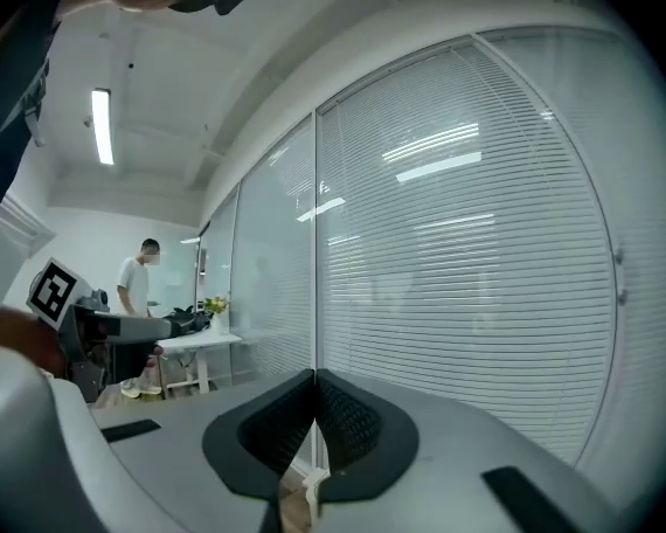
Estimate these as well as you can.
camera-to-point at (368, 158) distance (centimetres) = 64.0
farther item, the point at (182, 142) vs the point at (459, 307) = point at (182, 142)
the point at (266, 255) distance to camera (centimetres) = 97.8
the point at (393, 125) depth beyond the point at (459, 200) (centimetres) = 15.0
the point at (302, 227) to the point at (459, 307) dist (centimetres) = 69.7
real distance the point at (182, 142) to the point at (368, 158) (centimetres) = 233.3
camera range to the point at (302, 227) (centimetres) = 82.0
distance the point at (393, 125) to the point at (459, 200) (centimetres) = 41.1
